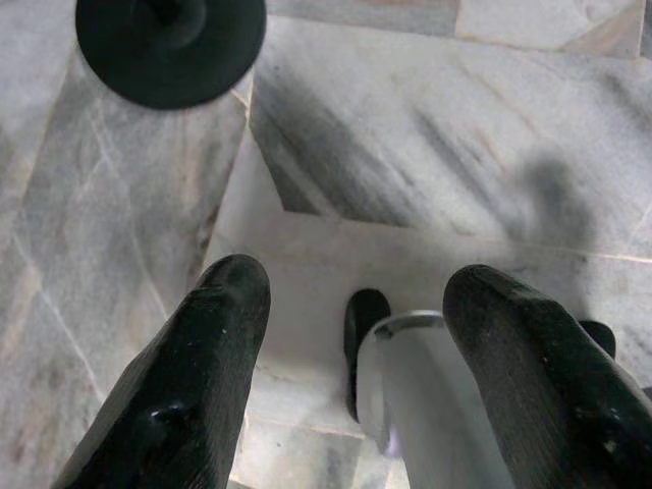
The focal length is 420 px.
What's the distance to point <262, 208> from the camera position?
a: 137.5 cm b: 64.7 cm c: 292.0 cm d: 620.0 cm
b

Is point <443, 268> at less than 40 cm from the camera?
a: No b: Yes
a

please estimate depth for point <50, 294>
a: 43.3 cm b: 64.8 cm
b

